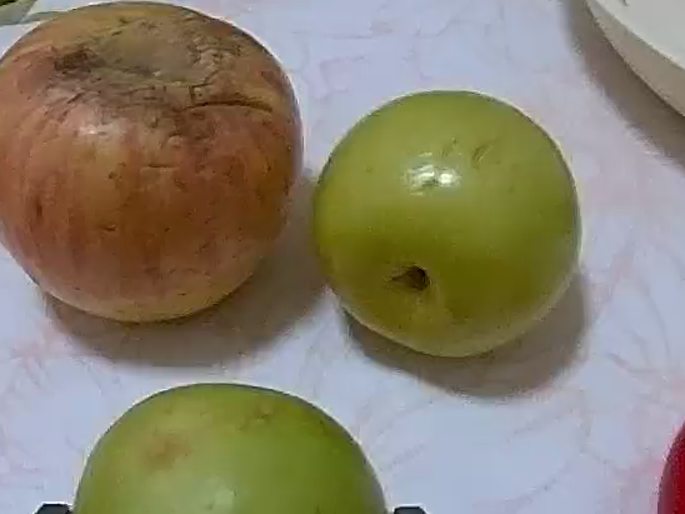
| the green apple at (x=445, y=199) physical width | 0.052 m |
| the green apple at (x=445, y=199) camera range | 0.167 m |
